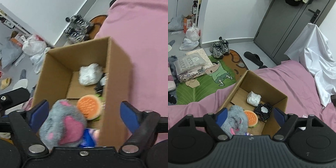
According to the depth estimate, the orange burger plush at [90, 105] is 30 centimetres from the camera.
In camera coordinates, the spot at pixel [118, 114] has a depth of 24 centimetres.
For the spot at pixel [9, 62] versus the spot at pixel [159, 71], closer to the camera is the spot at pixel [159, 71].
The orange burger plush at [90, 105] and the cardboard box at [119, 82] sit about 8 centimetres from each other.
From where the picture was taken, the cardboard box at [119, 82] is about 25 centimetres away.
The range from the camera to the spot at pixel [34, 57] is 132 centimetres.
